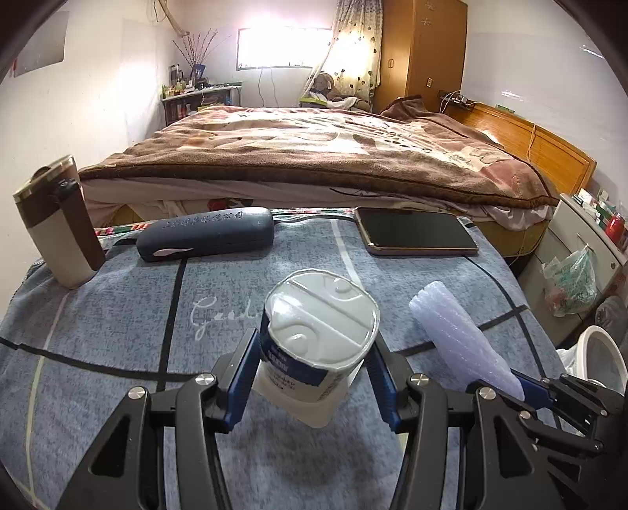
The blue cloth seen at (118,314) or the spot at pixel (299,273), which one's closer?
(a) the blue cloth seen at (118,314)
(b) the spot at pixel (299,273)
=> b
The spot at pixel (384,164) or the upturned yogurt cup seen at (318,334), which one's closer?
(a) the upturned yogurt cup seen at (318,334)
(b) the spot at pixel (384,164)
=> a
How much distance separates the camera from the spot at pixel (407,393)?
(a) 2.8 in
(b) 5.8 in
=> a
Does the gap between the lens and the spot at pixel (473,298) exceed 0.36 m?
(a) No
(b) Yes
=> a
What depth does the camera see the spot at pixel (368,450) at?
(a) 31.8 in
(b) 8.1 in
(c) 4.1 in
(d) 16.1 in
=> c
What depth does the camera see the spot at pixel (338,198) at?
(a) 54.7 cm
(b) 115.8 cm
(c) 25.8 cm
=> a
